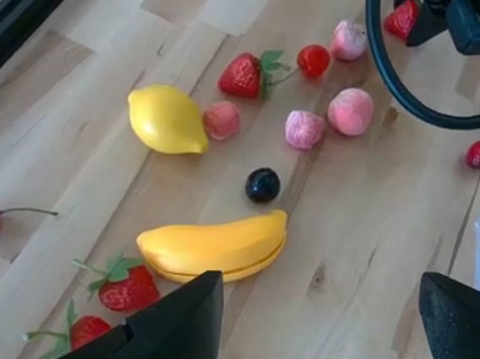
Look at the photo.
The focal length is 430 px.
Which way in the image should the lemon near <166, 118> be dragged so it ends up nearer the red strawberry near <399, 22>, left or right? right
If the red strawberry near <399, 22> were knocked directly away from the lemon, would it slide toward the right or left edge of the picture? right
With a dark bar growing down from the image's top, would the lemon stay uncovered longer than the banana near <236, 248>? no
